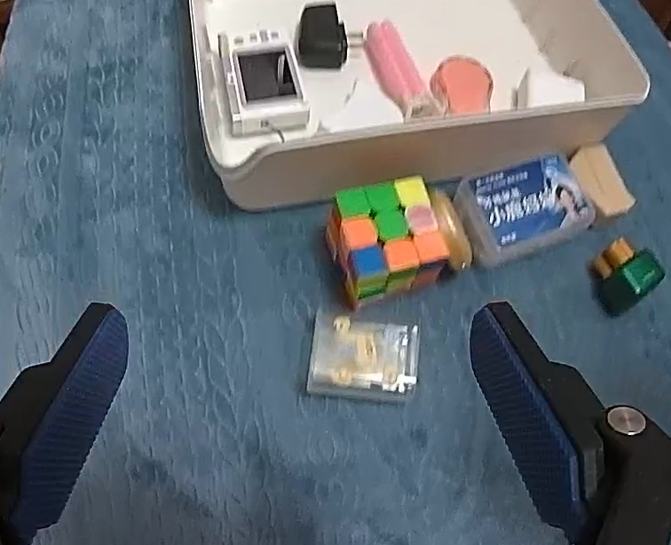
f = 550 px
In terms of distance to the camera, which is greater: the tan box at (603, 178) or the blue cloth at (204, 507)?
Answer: Farther: the tan box
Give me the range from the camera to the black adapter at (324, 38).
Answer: Roughly 39.1 centimeters.
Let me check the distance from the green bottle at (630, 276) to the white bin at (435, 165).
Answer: Just about 15.4 centimeters.
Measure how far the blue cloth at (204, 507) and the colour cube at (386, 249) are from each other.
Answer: Best guess: 17.9 centimeters.
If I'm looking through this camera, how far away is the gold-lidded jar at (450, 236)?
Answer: It's about 31.3 centimeters away.
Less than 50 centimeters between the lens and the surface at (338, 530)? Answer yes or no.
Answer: Yes
